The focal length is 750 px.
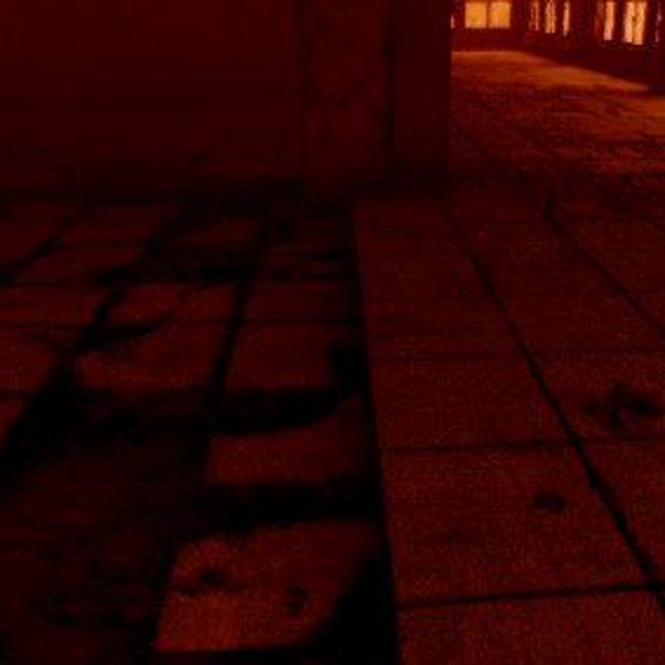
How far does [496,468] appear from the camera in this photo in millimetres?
1998

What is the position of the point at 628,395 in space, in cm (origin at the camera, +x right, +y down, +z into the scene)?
(94, 19, 231)

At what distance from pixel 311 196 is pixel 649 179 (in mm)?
2359

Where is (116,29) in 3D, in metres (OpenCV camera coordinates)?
(-2.60, -3.74, 9.19)

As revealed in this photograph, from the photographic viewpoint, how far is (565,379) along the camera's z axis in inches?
95.3

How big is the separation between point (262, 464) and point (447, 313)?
1.06 m

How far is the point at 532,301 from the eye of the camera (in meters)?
3.03

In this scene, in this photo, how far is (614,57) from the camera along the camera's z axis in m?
12.2

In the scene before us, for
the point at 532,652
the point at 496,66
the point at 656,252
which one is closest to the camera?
the point at 532,652

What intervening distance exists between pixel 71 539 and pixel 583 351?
66.9 inches

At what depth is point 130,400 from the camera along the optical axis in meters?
2.68

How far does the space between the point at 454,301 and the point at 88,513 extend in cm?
158

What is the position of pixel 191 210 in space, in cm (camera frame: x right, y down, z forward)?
(-92, -84, 509)

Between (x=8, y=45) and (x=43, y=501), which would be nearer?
(x=43, y=501)

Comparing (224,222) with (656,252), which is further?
(224,222)

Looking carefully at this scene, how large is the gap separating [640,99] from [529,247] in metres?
6.67

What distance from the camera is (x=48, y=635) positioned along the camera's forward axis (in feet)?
5.93

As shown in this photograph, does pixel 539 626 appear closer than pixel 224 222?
Yes

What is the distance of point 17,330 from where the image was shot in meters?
3.12

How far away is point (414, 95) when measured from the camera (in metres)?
4.70

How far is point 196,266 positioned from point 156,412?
148 centimetres

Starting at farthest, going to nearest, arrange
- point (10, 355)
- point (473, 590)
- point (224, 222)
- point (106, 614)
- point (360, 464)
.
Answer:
point (224, 222) > point (10, 355) > point (360, 464) > point (106, 614) > point (473, 590)

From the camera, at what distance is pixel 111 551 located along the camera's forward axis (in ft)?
6.75
